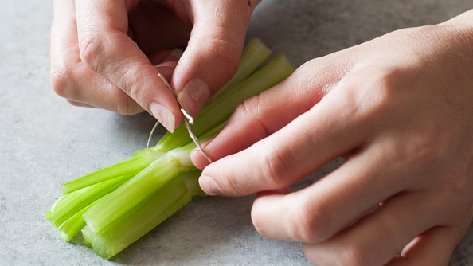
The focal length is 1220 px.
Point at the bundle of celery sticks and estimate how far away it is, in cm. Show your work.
Pixel: (157, 170)
Edges: (65, 240), (283, 56)
Apparent size = sqrt((283 - 65)^2 + (240 - 56)^2) = 285 px
Actual size ≈ 11.5 cm
Distance = focal length * actual size / apparent size = 1220 * 11.5 / 285 = 49.2 cm
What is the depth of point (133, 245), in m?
0.483
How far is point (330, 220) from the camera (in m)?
0.445
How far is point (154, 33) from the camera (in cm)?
53.9
